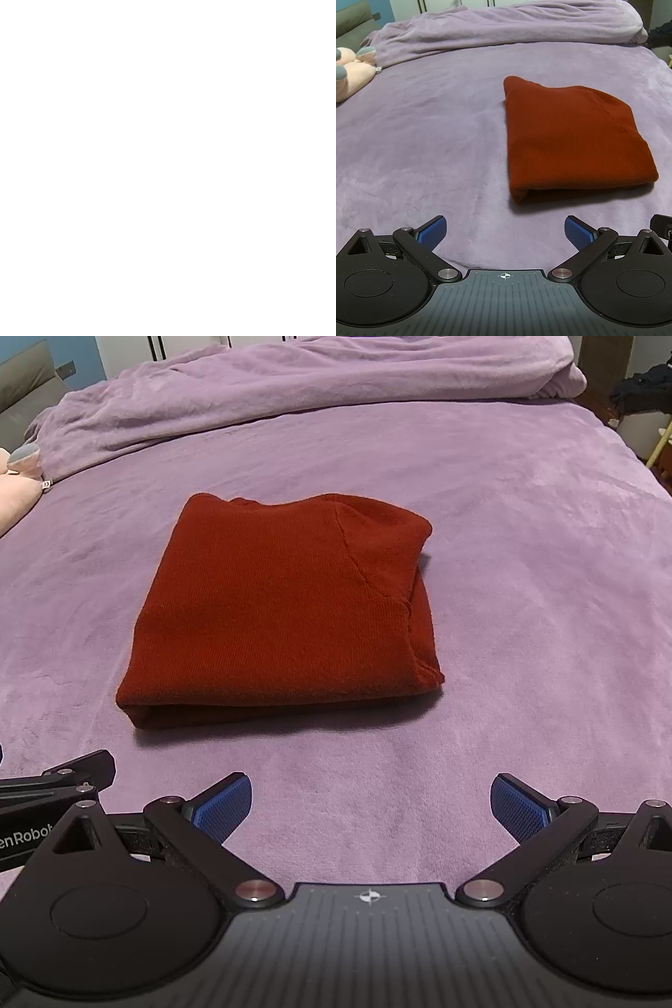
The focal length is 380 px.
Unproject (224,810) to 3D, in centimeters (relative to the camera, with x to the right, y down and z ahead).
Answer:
(-3.4, 4.1, 10.7)

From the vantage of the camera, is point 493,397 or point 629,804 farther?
point 493,397

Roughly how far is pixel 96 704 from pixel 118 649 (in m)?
0.061

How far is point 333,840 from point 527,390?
94.3 cm

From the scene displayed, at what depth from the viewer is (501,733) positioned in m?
0.239

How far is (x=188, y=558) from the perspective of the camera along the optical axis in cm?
30.7

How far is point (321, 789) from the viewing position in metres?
0.236

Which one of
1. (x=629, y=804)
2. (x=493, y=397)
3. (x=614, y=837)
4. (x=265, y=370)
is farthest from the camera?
(x=265, y=370)

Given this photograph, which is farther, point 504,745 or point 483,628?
point 483,628

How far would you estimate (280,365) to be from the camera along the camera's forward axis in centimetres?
70.4

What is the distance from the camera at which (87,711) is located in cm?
29.9

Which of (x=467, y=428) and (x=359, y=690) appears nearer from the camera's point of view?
(x=359, y=690)

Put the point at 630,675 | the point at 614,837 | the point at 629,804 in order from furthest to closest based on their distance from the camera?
the point at 630,675
the point at 629,804
the point at 614,837

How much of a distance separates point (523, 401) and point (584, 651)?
732 millimetres

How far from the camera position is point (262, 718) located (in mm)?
270

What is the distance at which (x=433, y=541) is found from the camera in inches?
14.34

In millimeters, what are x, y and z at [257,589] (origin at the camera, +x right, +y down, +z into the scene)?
(-59, -62, 280)

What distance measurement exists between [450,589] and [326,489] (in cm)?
23.5

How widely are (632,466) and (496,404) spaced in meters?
0.317

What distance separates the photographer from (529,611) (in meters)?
0.298

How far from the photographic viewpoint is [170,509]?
1.593ft

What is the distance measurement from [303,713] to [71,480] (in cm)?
92.8

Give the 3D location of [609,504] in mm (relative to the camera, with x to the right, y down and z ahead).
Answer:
(359, -232, 383)
